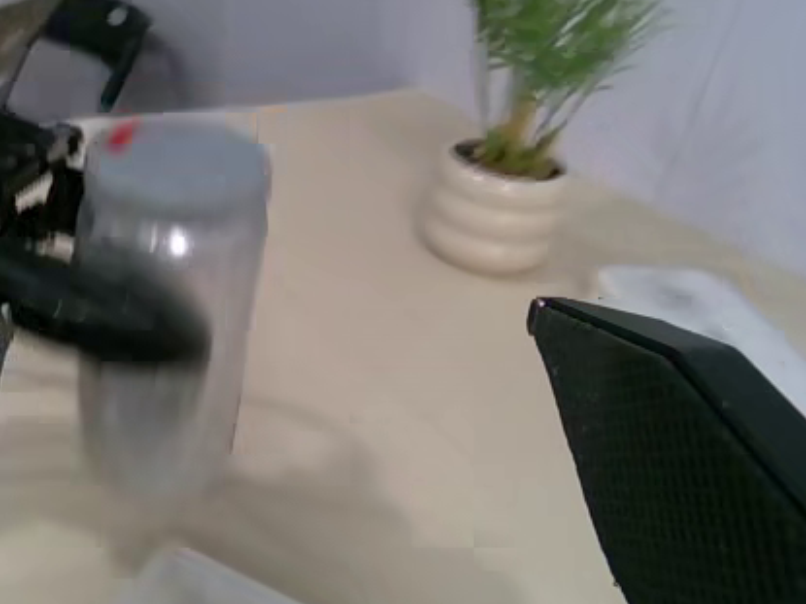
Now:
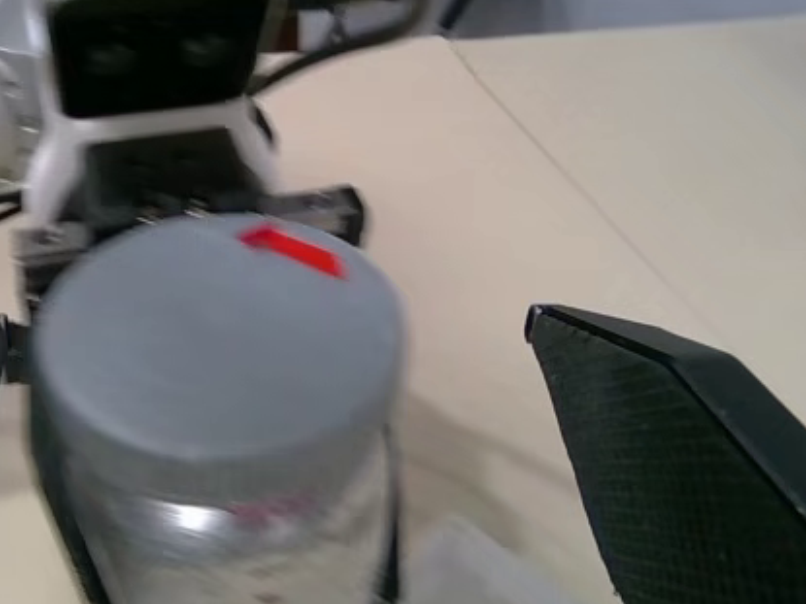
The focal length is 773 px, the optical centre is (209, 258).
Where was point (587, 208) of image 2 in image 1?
hidden
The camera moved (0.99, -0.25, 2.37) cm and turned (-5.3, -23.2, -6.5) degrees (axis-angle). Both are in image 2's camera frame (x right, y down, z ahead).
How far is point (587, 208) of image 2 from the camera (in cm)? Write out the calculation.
Same point in image 1: hidden, so can't triangulate
Depth by eye ≈ 48.2 cm
